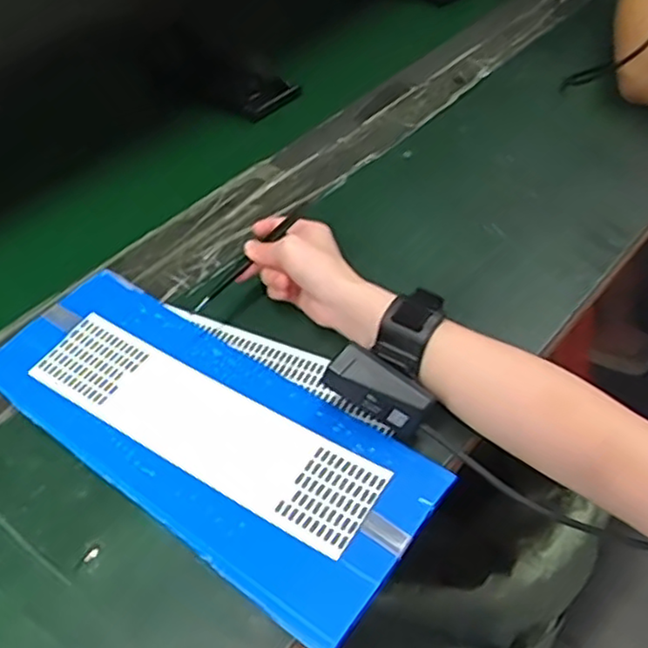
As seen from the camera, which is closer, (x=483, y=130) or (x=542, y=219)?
(x=542, y=219)

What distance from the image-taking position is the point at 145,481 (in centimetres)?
43.9

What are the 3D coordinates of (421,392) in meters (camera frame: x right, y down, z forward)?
(0.063, 0.044, 0.440)

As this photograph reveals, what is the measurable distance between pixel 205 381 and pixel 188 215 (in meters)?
0.208

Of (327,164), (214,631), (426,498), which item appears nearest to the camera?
(214,631)

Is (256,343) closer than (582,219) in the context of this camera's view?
Yes

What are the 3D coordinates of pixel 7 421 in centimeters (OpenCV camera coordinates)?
(-22.1, 6.8, 47.7)

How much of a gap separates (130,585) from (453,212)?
0.407 meters

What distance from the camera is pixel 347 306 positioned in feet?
1.578

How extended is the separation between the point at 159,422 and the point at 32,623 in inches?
5.52

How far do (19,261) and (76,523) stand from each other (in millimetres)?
577

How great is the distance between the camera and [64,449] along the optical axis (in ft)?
1.506

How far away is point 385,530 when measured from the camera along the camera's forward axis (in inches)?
15.95

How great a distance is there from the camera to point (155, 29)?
2.896 feet

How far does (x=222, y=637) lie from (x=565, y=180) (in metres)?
0.475

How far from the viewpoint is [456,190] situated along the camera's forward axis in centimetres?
63.9

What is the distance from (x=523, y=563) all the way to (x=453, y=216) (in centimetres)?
34.6

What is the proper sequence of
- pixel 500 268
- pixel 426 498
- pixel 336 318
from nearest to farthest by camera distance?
pixel 426 498
pixel 336 318
pixel 500 268

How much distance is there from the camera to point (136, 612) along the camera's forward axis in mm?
386

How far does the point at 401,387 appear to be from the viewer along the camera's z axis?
1.435ft

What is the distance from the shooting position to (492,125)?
2.316ft

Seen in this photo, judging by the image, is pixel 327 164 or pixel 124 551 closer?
pixel 124 551

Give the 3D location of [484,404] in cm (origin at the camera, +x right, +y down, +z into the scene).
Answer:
(10.4, 5.2, 44.3)
